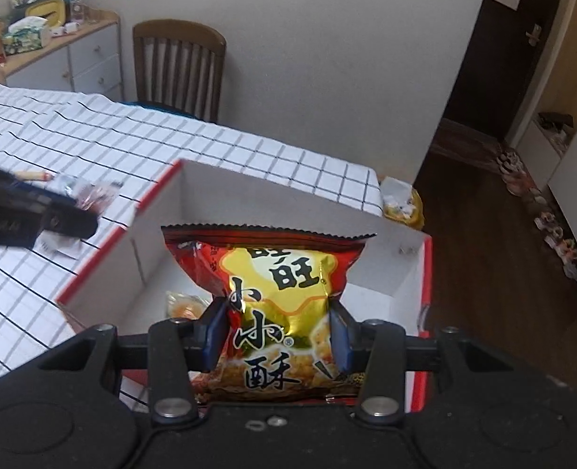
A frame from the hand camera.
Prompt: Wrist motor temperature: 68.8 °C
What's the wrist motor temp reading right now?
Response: 68.8 °C

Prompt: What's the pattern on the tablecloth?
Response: White with dark grid lines

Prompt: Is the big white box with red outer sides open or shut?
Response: Open

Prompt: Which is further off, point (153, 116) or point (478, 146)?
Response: point (478, 146)

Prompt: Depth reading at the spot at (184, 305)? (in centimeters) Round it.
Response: 32

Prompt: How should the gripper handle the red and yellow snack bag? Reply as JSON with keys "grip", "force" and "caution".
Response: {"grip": "pinch from both sides", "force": "light", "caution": "soft packaging, squeezing hard could crush the contents or burst the bag"}

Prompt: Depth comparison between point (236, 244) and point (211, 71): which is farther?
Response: point (211, 71)

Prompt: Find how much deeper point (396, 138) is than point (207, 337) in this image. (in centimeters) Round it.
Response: 117

